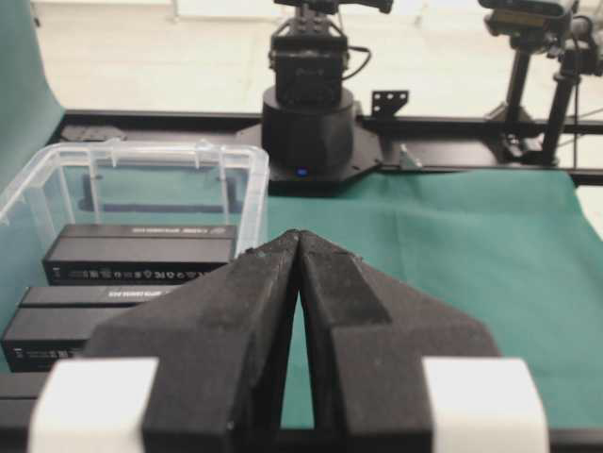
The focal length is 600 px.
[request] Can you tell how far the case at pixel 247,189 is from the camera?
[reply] That's 47.9 cm.
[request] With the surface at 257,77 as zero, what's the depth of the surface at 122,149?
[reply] Approximately -243.6 cm.
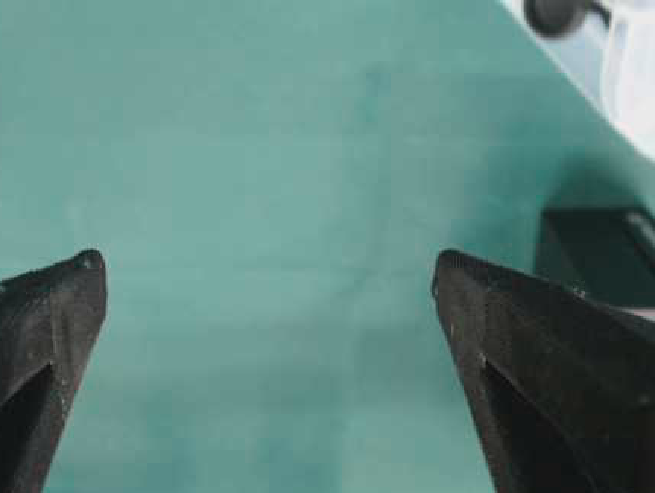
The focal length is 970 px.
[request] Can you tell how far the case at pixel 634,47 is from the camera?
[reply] That's 26.7 cm.
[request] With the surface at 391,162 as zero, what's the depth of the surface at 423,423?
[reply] Approximately 7.1 cm.
